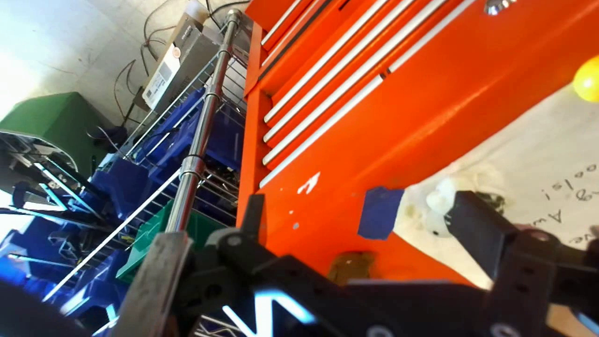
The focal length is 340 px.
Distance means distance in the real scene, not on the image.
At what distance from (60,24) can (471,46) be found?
1.366 meters

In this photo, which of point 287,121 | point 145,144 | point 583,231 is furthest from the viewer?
point 145,144

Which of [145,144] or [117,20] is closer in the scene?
[145,144]

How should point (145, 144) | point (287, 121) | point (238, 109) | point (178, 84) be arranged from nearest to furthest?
point (287, 121) → point (238, 109) → point (145, 144) → point (178, 84)

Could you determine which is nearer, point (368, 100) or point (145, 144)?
point (368, 100)

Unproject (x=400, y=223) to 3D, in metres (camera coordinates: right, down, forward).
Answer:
(0.079, 0.043, 0.269)

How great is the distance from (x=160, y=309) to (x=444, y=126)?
20.0 centimetres

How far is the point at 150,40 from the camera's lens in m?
1.218

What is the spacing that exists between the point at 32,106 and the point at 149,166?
0.755m

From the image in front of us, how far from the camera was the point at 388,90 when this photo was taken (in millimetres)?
289

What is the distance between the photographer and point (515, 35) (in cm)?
21.1

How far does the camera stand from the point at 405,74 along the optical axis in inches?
11.09

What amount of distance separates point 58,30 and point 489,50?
1394 mm

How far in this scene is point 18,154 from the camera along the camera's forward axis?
1246 millimetres

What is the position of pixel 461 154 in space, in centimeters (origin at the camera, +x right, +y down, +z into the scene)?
(10.9, -1.0, 23.2)

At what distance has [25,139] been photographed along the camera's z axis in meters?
1.214

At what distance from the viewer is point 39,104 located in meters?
1.230

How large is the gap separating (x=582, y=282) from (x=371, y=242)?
7.10 inches

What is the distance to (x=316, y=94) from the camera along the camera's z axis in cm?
41.1

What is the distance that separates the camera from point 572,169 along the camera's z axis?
0.236 metres

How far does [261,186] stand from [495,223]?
0.946 feet

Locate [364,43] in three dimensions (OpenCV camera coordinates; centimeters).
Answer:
(7.2, -13.9, 38.0)

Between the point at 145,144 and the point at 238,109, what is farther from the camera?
the point at 145,144
